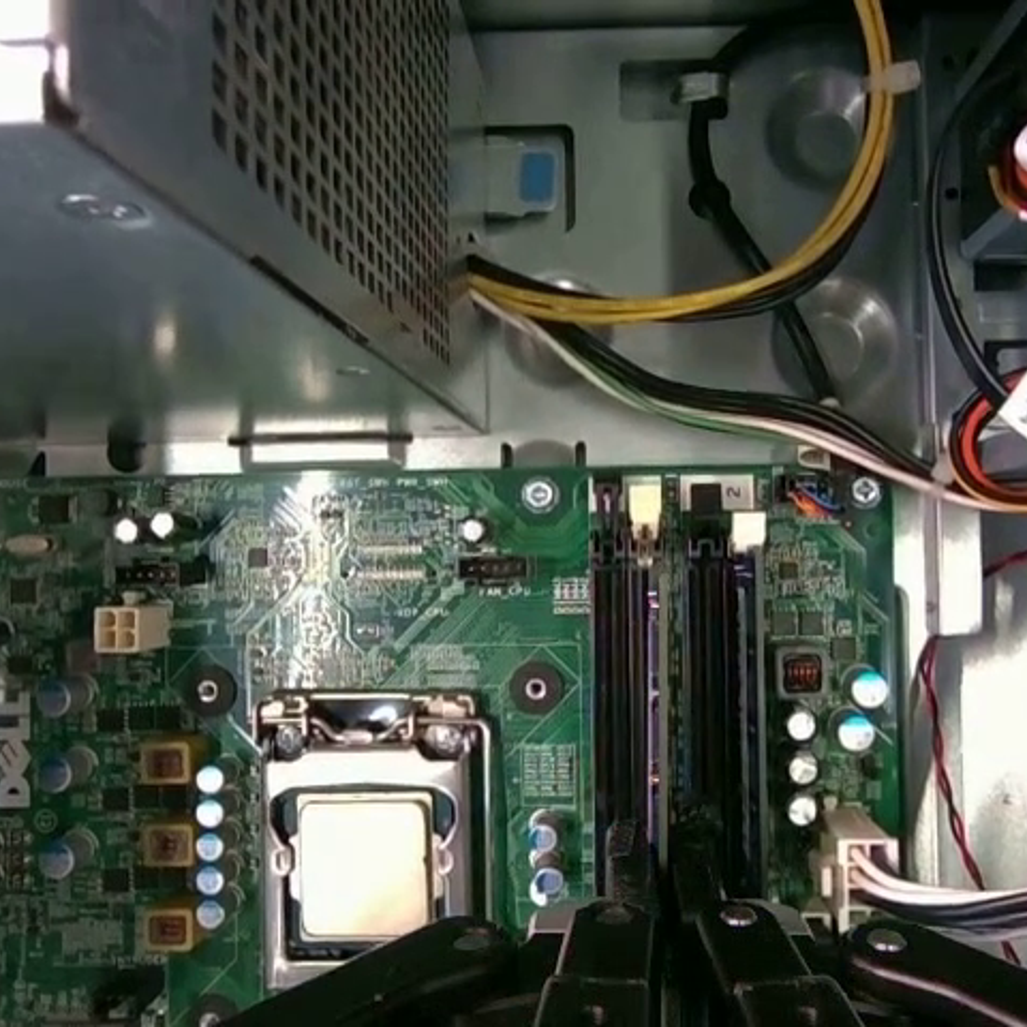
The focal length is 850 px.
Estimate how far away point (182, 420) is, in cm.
17.0
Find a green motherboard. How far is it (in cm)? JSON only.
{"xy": [204, 685], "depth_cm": 19.1}
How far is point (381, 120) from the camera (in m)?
0.119
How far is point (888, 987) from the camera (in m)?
0.091
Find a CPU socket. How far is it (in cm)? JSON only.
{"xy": [379, 839], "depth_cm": 18.4}
